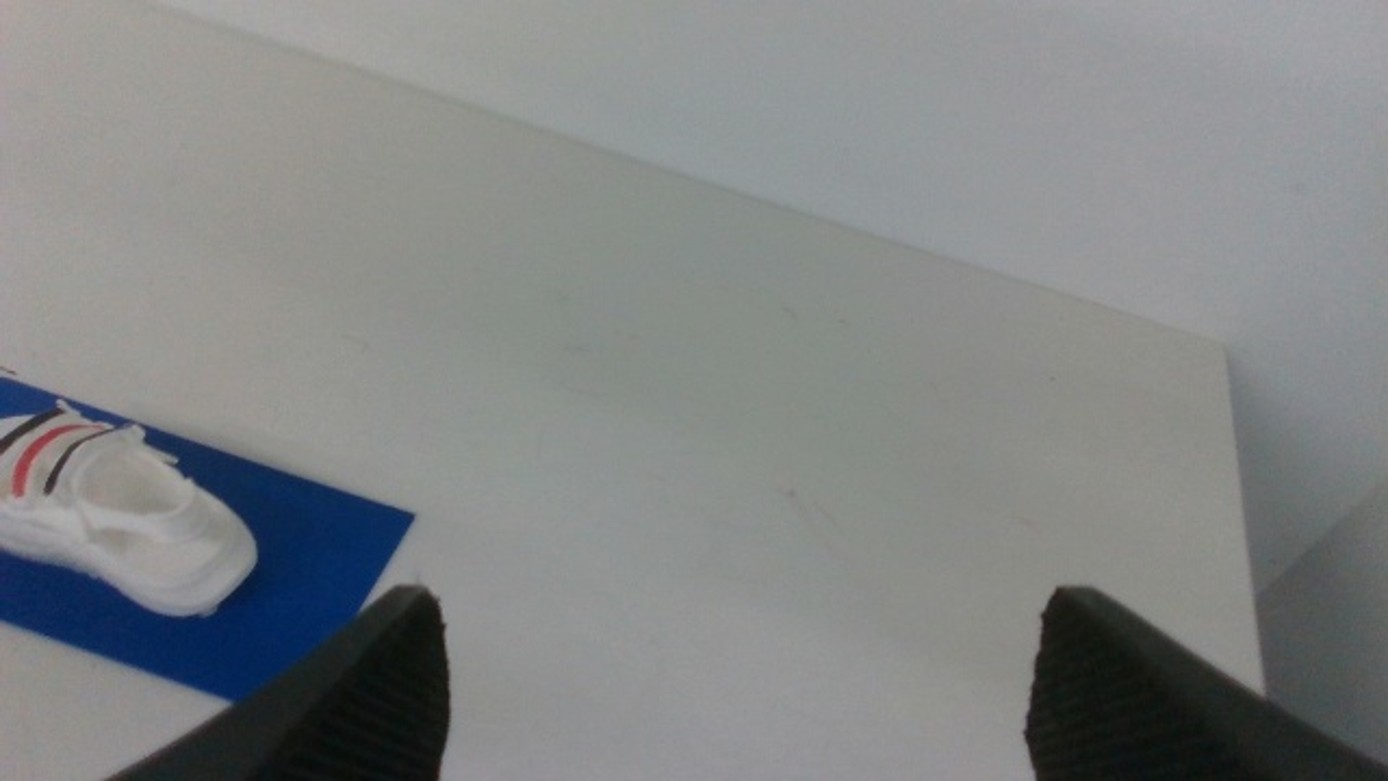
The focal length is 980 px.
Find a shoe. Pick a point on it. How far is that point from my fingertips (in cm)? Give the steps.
Where the fingertips would meet: at (740, 660), depth ≈ 11.9 cm
Shoe: at (109, 517), depth ≈ 36.1 cm
Ahead = object depth − fingertip depth = 36.1 − 11.9 = 24.2 cm
Right of the fingertips ≈ -21.7 cm
Down from the fingertips ≈ 1.3 cm
Straight-line distance = √(ahead² + right² + down²) = √(24.2² + (-21.7)² + 1.3²) = 32.5 cm
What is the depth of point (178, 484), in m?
0.379
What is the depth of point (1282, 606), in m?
0.714
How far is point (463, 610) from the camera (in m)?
0.408
